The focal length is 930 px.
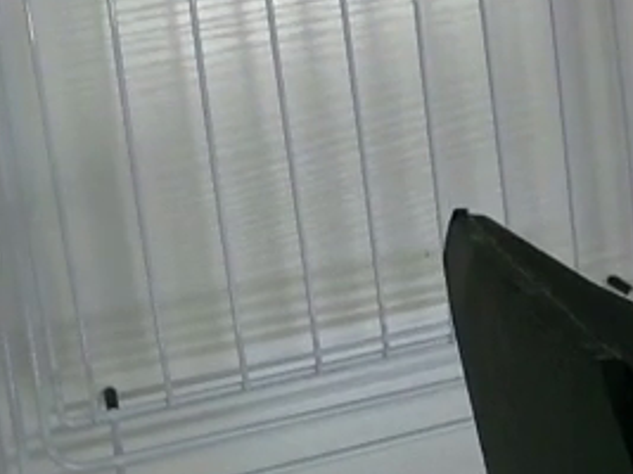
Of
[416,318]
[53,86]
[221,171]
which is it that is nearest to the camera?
[53,86]

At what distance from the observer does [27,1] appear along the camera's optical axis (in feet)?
1.132

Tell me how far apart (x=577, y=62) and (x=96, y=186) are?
0.219 metres

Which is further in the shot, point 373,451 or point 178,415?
point 373,451

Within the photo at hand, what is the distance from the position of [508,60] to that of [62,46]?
19.2 cm

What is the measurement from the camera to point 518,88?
412mm

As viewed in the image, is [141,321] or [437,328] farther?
[437,328]

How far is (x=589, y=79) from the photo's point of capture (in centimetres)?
42.1

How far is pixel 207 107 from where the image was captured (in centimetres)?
37.4

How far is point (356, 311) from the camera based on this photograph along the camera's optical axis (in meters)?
0.410

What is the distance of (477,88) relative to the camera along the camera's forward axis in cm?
40.7

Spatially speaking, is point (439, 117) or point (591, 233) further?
point (591, 233)

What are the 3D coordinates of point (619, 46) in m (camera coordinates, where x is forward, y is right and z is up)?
(0.422, 0.137, 0.087)

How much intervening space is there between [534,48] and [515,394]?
12.63 inches

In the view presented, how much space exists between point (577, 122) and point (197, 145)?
0.173 metres

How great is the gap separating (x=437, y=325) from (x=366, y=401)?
1.79 inches

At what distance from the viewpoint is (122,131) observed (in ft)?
1.202

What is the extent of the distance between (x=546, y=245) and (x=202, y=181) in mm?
160

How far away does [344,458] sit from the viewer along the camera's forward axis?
42.1cm

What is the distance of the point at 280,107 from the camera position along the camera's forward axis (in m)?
0.382

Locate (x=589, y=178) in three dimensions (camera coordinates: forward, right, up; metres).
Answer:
(0.430, 0.123, 0.027)

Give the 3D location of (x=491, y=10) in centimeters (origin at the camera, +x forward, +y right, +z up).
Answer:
(40.2, 7.7, 9.9)

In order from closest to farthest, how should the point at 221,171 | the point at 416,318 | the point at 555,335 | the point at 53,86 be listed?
the point at 555,335 < the point at 53,86 < the point at 221,171 < the point at 416,318
